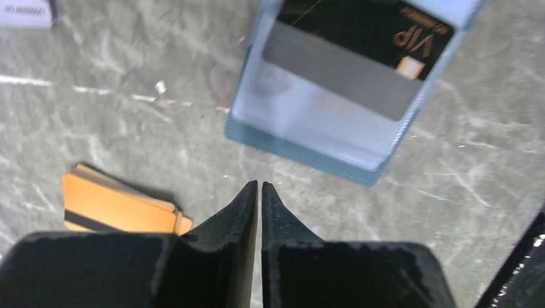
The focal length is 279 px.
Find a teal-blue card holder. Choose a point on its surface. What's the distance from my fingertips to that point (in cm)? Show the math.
Where the fingertips would meet: pixel (260, 188), depth ≈ 14.9 cm
Teal-blue card holder: pixel (289, 142), depth ≈ 17.1 cm
Ahead = object depth − fingertip depth = 17.1 − 14.9 = 2.2 cm
Right of the fingertips ≈ 1.7 cm
Down from the fingertips ≈ -2.5 cm
Distance = √(ahead² + right² + down²) = √(2.2² + 1.7² + (-2.5)²) = 3.7 cm
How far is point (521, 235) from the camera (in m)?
0.191
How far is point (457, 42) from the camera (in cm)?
14.1
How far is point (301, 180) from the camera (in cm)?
19.2
